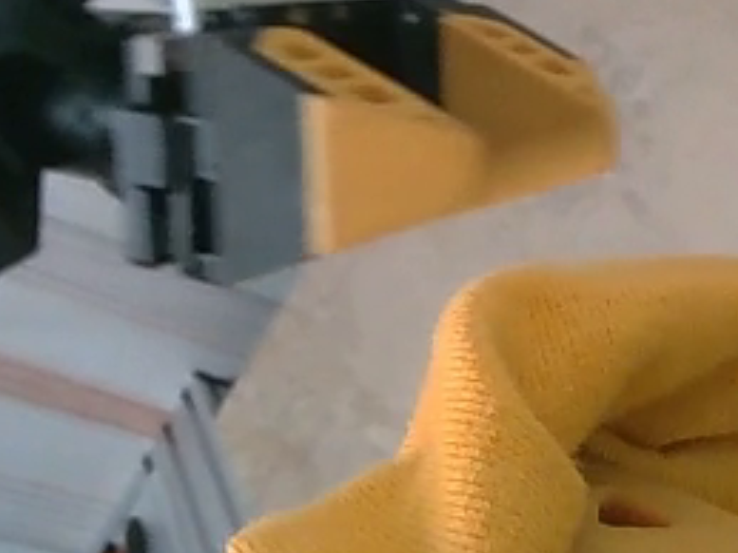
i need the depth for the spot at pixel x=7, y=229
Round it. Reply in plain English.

Close to 14 inches.

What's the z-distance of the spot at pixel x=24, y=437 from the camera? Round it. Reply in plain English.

The camera is 34 inches from the spot at pixel x=24, y=437.

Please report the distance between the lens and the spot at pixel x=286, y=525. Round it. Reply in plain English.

3 inches, roughly.

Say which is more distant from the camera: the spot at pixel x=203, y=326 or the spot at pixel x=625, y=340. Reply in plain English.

The more distant is the spot at pixel x=203, y=326.

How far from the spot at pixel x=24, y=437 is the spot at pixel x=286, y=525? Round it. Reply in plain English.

Just about 33 inches.

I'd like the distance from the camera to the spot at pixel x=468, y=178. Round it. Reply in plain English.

Looks like 10 inches.

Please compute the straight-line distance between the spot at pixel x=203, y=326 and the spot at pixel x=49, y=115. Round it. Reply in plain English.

About 22 inches.

